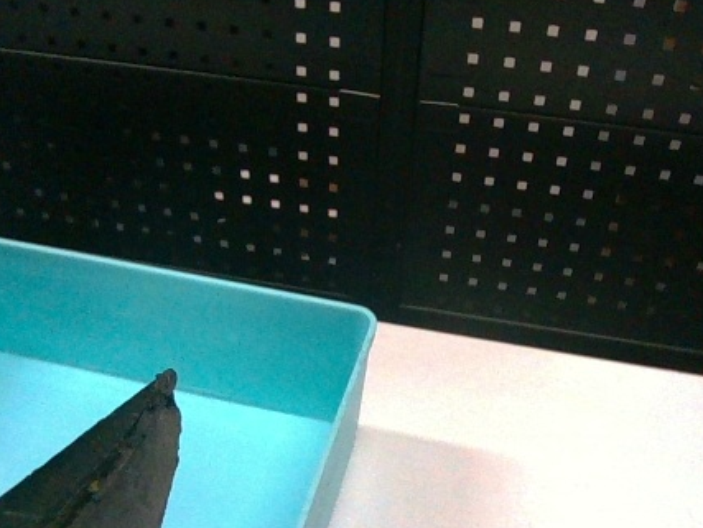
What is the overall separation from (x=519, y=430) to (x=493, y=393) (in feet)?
0.112

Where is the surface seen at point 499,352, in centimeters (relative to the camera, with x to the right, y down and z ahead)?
(11.3, 6.8, 49.4)

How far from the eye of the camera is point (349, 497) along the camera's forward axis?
1.299ft

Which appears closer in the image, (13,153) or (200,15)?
(200,15)

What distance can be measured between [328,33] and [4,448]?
0.479m

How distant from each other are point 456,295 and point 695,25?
1.325 feet

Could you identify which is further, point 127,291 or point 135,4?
point 135,4

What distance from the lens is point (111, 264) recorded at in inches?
15.90

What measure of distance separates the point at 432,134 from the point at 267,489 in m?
0.447

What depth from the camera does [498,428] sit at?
439 millimetres

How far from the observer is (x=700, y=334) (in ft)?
2.582

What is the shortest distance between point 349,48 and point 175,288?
0.388 metres

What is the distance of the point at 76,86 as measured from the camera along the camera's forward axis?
2.605 feet

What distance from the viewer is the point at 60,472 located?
79 millimetres

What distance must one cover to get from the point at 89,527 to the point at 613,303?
0.794m

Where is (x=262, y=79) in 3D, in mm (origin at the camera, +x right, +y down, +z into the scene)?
(-97, -204, 730)

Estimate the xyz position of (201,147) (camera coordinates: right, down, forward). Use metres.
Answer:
(-0.179, -0.141, 0.800)

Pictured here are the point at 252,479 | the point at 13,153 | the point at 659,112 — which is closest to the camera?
the point at 252,479

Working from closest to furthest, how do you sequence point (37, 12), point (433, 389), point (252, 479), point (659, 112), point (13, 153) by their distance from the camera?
point (252, 479), point (433, 389), point (659, 112), point (37, 12), point (13, 153)

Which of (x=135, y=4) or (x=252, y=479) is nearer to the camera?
(x=252, y=479)

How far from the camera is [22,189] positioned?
2.976 feet

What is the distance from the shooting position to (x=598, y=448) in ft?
1.399

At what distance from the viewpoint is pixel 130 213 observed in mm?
885
